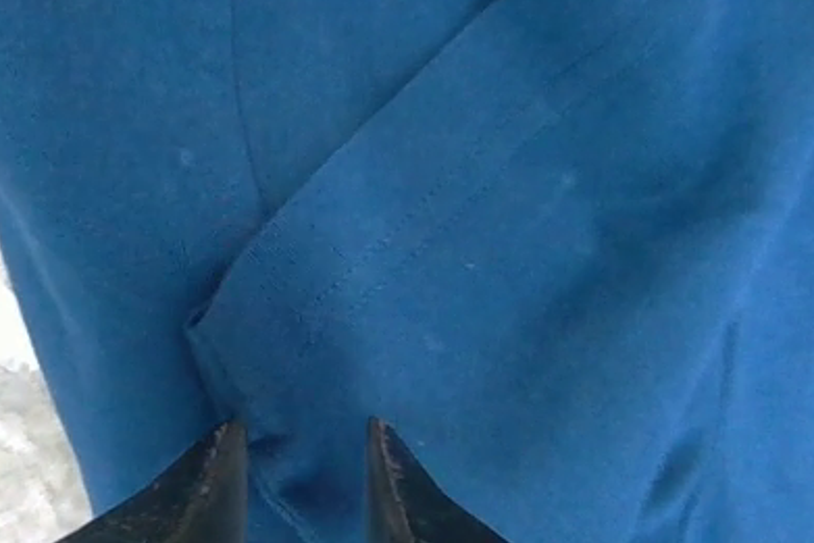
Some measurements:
side offset from the jaws to the blue cloth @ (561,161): 5.0 cm right
remaining TCP advance to the blue cloth: 4.8 cm
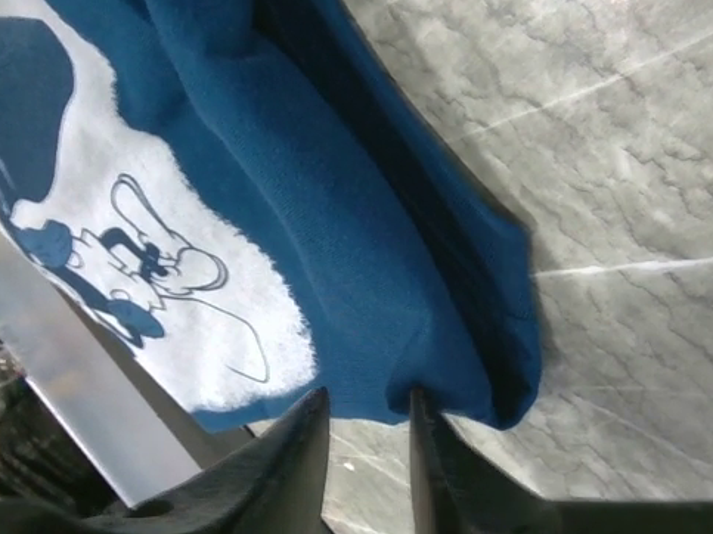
side offset from the jaws to the cloth @ (197,152): 5.0 cm left
remaining TCP advance to the cloth @ (197,152): 6.5 cm
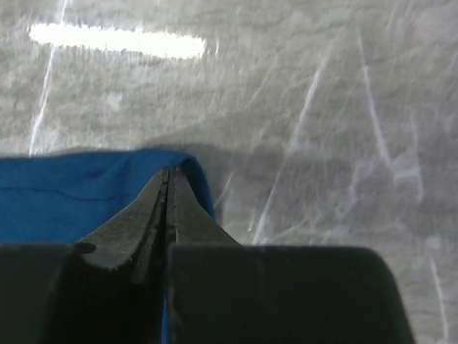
side offset from the jaws to the blue cloth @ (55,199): 6.0 cm left
remaining TCP advance to the blue cloth: 1.5 cm
